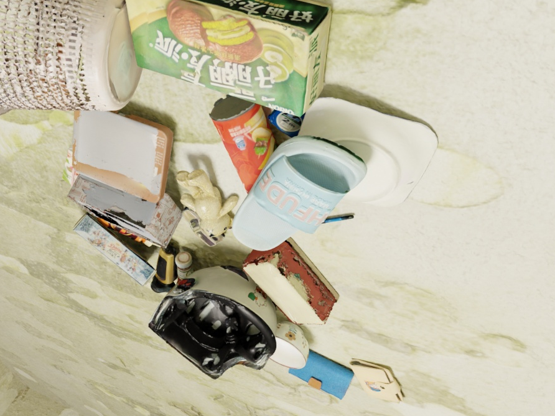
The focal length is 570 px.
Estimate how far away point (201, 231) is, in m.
1.020
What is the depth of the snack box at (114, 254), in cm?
120.6
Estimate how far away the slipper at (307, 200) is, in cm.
74.1
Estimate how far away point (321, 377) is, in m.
1.214
